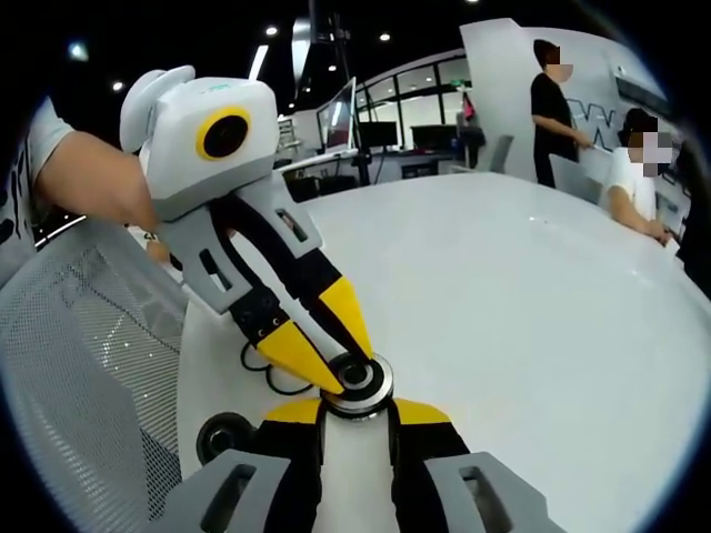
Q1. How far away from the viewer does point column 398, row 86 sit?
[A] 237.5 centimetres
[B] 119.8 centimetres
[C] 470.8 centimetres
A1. A

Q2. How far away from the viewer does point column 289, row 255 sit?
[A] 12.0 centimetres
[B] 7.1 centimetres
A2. A

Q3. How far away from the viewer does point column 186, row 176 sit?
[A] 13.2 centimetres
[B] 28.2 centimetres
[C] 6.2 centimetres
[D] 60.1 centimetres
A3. C

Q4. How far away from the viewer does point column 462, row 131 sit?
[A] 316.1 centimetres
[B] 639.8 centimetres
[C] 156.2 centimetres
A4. C

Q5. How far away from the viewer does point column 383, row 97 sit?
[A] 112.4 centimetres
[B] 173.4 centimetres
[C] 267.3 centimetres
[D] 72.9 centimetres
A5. C

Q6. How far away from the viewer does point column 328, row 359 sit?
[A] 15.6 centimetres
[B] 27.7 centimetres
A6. A

